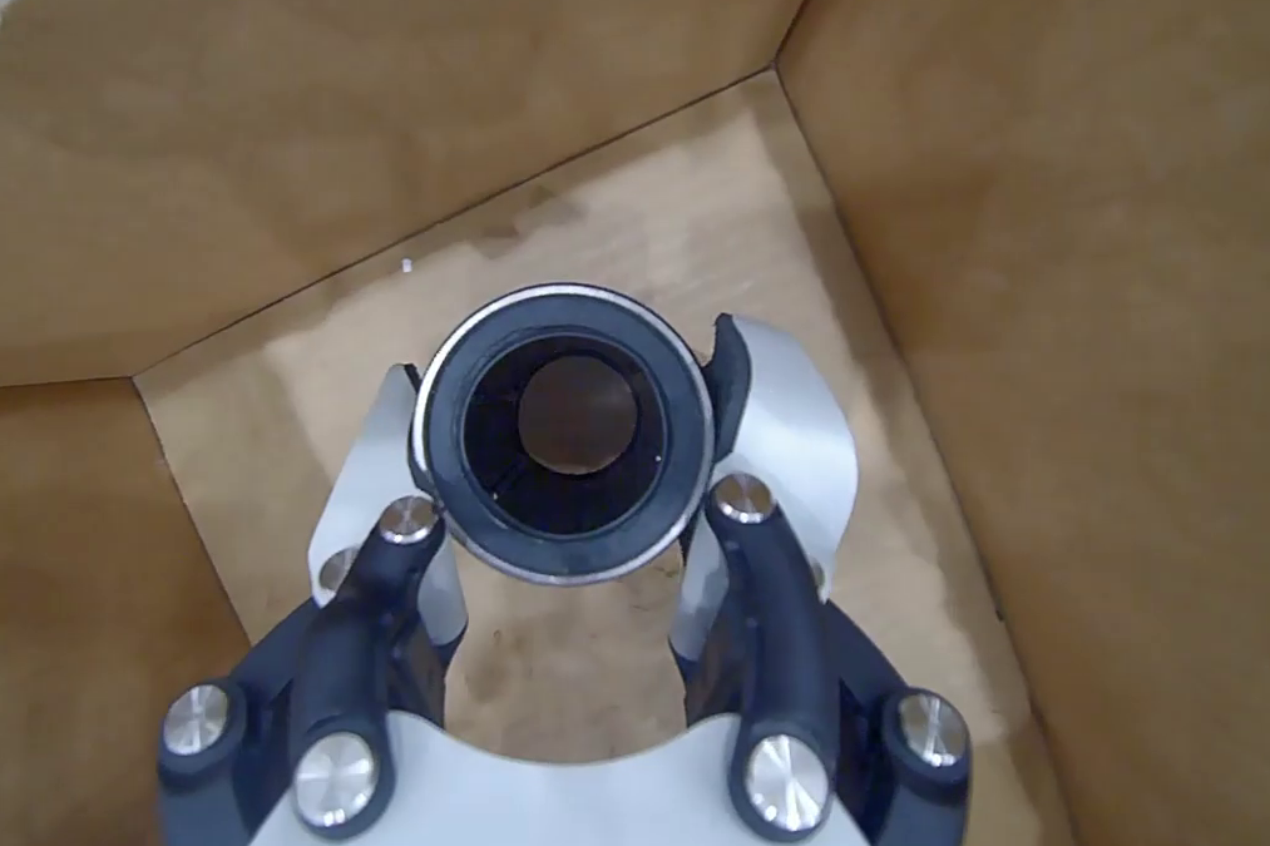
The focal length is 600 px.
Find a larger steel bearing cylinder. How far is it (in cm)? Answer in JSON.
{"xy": [562, 440], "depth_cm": 14.0}
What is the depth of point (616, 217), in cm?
16.9
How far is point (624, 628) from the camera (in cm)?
17.6
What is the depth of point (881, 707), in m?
0.07
